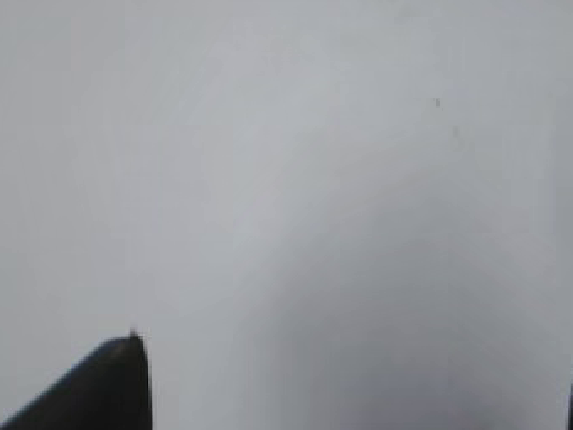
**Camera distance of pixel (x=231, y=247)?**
I'd say 38 centimetres.

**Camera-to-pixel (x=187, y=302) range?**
Estimated at 38 centimetres.

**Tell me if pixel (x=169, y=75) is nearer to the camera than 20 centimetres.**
no

